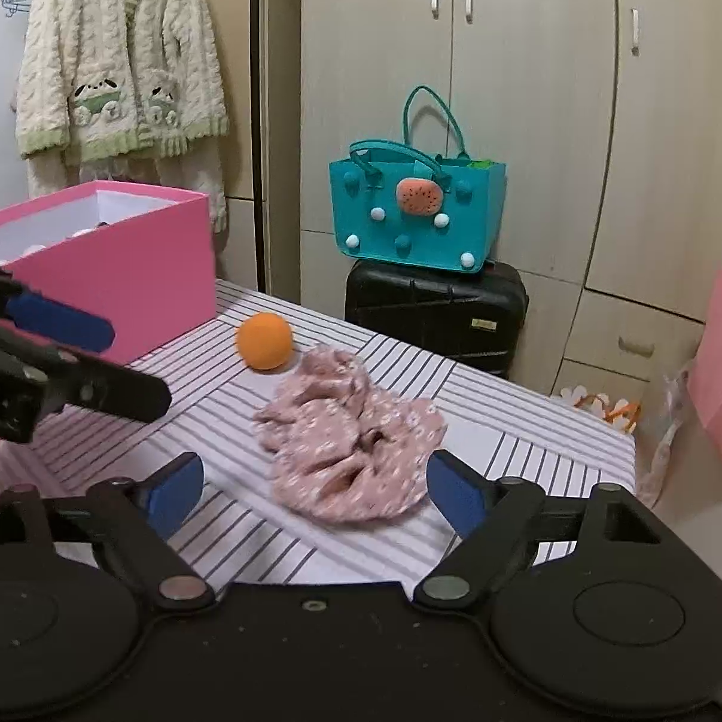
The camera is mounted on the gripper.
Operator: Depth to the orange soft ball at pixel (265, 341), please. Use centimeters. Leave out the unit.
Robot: 31
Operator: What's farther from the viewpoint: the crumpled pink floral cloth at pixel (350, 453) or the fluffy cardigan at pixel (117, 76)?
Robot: fluffy cardigan
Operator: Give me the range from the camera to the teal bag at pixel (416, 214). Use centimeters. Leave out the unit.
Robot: 75
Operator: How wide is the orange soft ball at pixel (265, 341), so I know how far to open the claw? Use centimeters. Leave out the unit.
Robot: 4
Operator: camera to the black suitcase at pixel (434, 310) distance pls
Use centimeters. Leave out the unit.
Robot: 81
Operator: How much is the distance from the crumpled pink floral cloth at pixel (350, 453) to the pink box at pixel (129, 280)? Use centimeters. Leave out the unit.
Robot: 20
